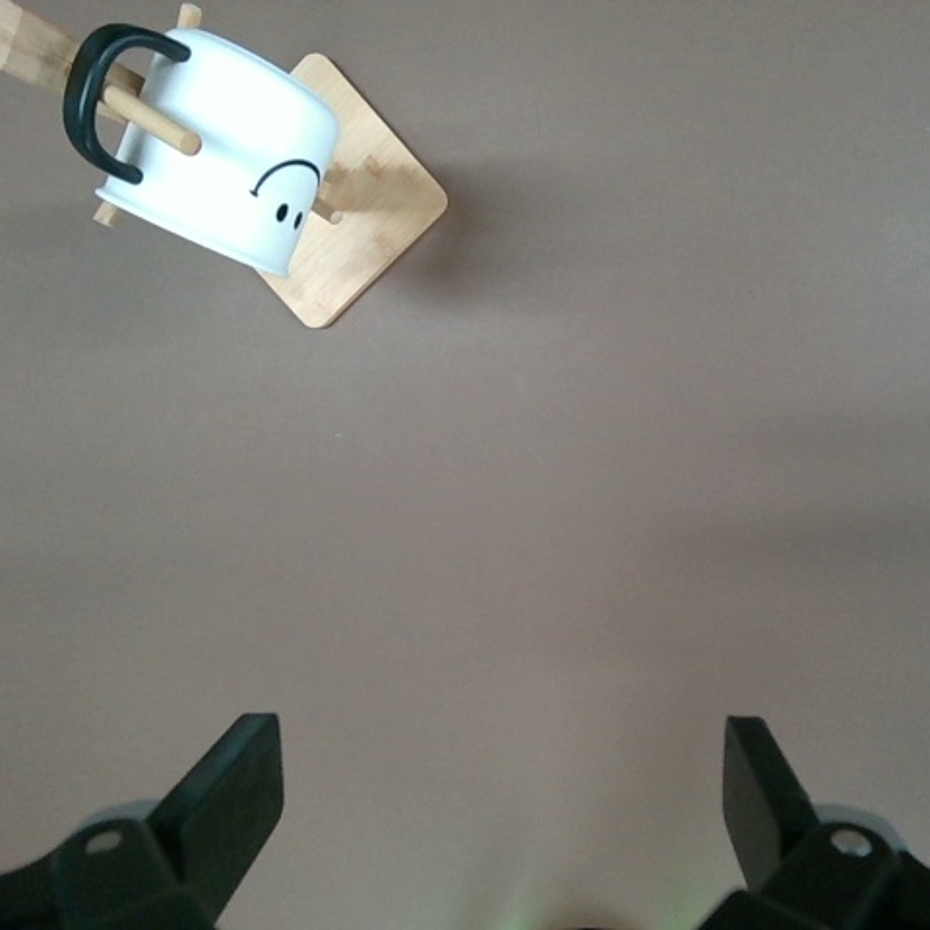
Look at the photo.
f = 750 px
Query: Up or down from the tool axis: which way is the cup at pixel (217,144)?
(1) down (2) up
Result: 2
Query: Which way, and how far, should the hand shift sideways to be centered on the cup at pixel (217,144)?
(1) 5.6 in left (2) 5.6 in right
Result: 1
